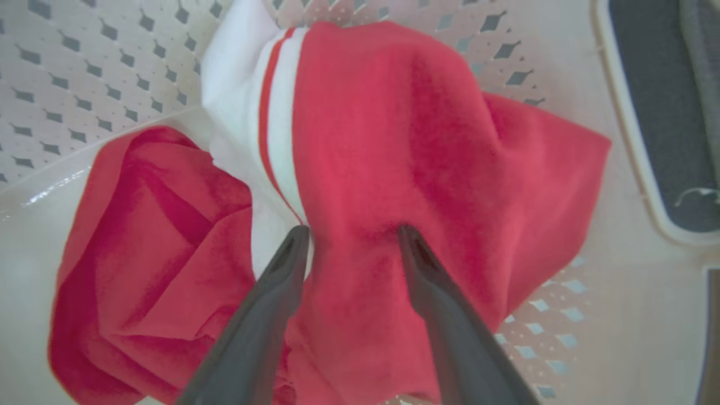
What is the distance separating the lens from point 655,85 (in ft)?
0.636

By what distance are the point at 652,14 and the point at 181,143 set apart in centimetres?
32.5

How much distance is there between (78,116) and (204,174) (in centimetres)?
6.6

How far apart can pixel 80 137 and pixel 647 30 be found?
372mm

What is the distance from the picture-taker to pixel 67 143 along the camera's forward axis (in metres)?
0.139

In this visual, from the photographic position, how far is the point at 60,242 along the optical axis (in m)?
0.144

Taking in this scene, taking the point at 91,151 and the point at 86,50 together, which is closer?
the point at 86,50

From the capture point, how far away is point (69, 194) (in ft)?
0.482

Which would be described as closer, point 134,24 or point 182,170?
point 134,24

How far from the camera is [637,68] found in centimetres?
19.8

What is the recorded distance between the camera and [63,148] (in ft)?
0.459

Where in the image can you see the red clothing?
(393, 140)

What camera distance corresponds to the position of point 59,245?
5.65 inches

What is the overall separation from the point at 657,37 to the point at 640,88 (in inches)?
1.47

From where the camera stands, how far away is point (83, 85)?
0.390 ft

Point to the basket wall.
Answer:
[84, 73]

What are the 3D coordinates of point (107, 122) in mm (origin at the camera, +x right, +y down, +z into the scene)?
(-138, -40, 143)

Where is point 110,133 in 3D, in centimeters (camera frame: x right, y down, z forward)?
(-14.2, -3.5, 15.0)
